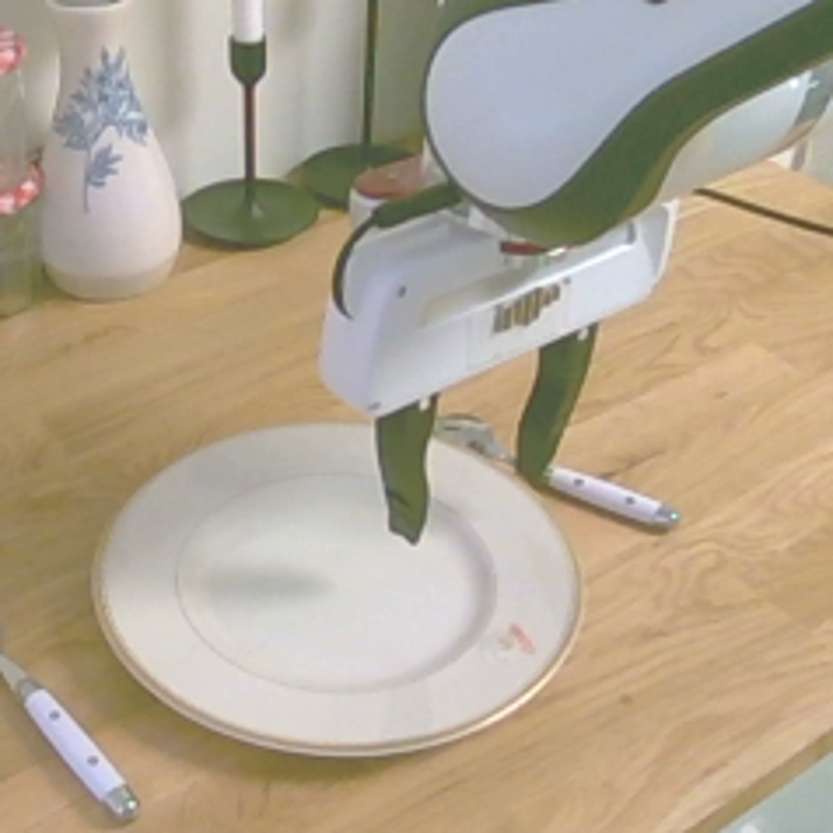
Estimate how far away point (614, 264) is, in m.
0.663
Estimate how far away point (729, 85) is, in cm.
39.4
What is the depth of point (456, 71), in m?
0.451
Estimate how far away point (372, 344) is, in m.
0.590
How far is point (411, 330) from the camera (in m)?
0.600
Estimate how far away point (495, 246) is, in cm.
60.4
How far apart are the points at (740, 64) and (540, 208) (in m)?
0.080
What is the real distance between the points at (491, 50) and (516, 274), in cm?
20.2
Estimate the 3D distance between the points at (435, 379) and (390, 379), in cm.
3.0
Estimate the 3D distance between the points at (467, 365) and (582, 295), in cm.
7.4
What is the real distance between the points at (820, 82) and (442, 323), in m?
0.189
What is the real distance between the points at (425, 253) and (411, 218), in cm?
1.6
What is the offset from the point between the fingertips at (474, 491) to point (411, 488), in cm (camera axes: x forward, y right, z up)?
-4.6, -4.0, 0.3
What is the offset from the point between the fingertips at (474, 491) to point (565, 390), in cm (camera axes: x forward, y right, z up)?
-1.7, 4.4, 5.3
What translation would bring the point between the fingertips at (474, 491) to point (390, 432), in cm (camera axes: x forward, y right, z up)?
-5.6, -5.1, 3.1
